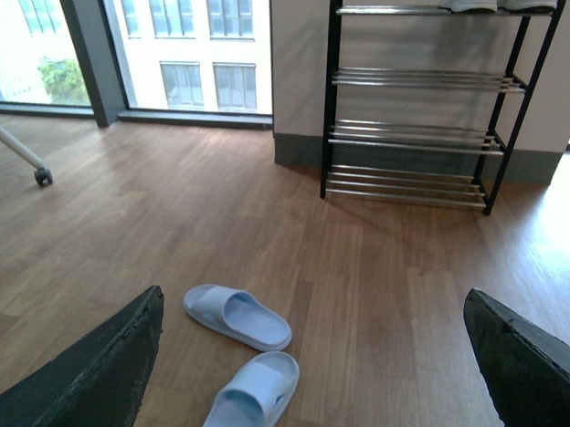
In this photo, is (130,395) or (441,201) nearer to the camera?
(130,395)

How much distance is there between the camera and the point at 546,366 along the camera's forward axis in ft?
0.23

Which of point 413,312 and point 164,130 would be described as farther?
point 164,130

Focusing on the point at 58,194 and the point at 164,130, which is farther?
the point at 164,130

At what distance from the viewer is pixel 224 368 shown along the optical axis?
650 mm

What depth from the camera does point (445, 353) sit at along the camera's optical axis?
0.67 metres

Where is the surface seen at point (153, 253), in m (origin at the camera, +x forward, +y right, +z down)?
(0.905, -0.327, 0.099)

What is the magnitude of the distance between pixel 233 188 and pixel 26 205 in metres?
0.61

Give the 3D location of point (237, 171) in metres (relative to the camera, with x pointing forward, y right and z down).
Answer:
(1.289, -0.170, -0.150)

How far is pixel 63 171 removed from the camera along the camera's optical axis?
1.26 meters

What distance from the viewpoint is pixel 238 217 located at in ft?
3.41

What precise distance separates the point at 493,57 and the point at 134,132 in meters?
1.37

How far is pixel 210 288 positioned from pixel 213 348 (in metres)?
0.14

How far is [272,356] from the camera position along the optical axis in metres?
0.64

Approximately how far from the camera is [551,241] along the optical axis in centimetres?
95.9

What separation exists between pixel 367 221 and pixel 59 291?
2.579 ft

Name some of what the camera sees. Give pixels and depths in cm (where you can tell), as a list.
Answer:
- slipper (237, 317): 72.1 cm
- shoe rack (421, 80)

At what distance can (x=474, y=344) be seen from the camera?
0.307 ft
